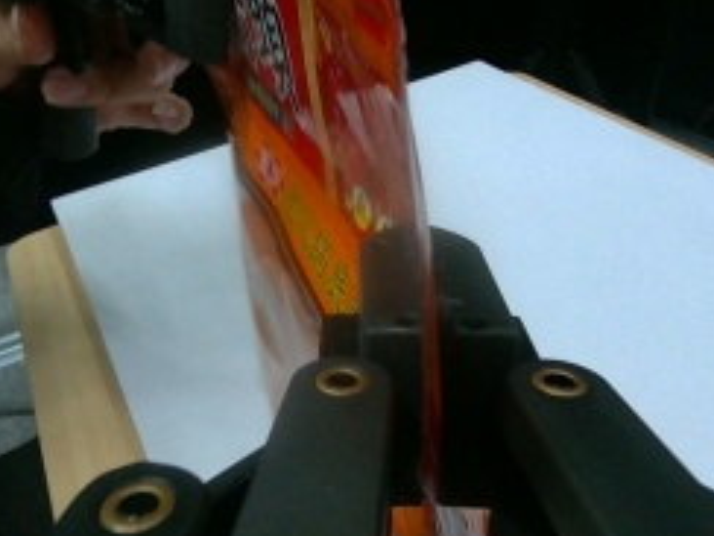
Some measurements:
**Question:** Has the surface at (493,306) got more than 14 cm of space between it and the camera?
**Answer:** No

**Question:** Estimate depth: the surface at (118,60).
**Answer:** 26.1 cm

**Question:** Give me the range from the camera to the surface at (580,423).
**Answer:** 6.4 cm

